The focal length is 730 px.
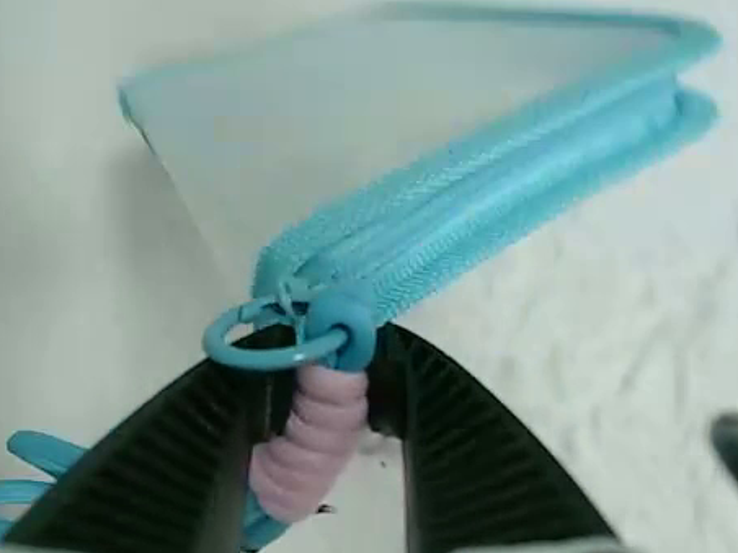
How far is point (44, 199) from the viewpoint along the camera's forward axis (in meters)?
0.370

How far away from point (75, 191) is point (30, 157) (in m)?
0.035

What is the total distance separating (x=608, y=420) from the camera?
0.285 m

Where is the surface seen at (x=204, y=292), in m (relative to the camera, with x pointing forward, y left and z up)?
(0.337, 0.075, -0.007)

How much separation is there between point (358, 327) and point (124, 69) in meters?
0.290

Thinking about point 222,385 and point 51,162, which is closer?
point 222,385

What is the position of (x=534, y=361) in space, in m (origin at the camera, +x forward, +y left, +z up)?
(0.295, -0.066, -0.034)

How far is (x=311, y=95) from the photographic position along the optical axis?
12.78 inches

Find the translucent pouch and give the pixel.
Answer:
(443, 132)

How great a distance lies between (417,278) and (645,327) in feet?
0.560

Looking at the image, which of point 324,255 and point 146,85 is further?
point 146,85

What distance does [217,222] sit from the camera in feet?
1.092

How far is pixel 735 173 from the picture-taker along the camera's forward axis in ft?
0.918

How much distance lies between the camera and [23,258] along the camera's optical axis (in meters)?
0.368

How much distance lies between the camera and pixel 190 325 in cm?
33.7

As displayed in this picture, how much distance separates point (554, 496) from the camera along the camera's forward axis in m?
0.092

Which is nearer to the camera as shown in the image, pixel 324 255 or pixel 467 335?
pixel 324 255
